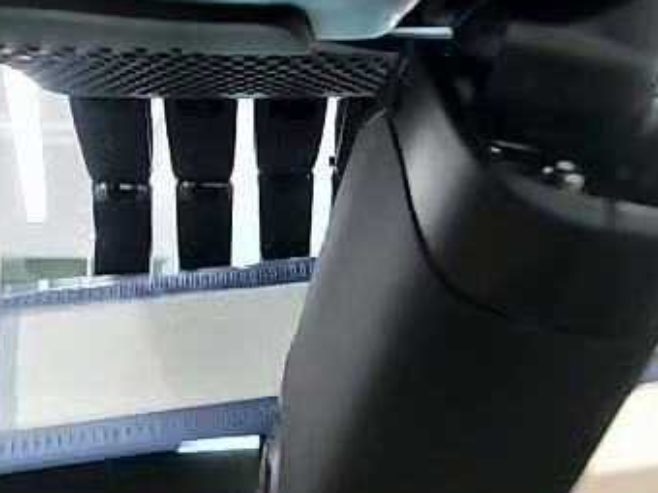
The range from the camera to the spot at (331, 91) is 3.8in.
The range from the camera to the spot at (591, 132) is 2.3in.
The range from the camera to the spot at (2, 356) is 3.9in.
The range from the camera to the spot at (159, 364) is 4.2in.
